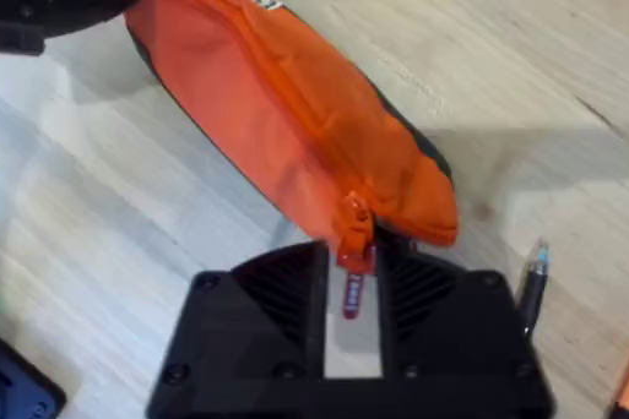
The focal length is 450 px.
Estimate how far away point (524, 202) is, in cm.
27.2
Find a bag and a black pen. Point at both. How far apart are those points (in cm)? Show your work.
Bag: pixel (282, 103), depth ≈ 20.6 cm
Black pen: pixel (536, 281), depth ≈ 26.8 cm
Difference across the image ≈ 17.0 cm
Depth difference = 26.8 - 20.6 = 6.2 cm
Distance = √(difference across the image² + depth difference²) = √(17.0² + 6.2²) = 18.1 cm
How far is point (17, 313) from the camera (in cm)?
33.3
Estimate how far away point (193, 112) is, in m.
0.25
